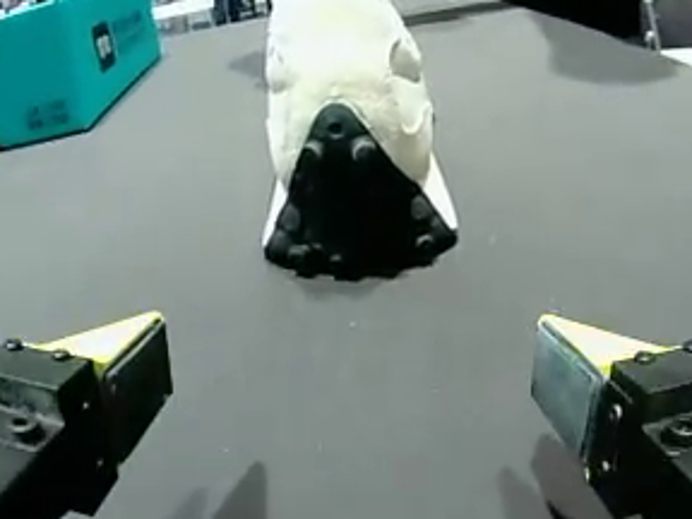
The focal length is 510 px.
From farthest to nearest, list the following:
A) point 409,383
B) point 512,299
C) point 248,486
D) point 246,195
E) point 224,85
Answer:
point 224,85 > point 246,195 > point 512,299 > point 409,383 > point 248,486

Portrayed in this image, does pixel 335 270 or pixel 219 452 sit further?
pixel 335 270

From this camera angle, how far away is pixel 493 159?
29.8 cm

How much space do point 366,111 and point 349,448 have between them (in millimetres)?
121

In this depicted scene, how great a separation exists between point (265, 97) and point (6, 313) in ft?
1.090

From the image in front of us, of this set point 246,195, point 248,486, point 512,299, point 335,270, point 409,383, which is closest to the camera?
point 248,486

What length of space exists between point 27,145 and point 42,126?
1.29 inches

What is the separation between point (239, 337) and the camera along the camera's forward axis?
203 millimetres

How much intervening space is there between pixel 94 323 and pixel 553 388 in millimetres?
200

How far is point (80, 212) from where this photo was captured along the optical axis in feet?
1.043

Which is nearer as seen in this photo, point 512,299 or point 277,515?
point 277,515

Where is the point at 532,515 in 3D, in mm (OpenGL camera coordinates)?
(48, -74, -122)

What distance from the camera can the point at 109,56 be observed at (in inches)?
20.94

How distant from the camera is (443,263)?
22.4cm

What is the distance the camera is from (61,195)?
1.130 ft

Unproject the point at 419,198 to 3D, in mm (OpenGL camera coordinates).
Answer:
(31, 26, -215)

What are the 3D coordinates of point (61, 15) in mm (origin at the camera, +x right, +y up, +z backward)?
(-288, 222, -403)

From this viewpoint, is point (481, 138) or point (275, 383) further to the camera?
point (481, 138)

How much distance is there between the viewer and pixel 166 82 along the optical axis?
1.964 feet

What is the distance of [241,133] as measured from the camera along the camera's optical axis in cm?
40.0

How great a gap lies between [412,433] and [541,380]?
0.061m

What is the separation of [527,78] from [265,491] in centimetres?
41.0

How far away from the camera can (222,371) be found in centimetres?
18.8
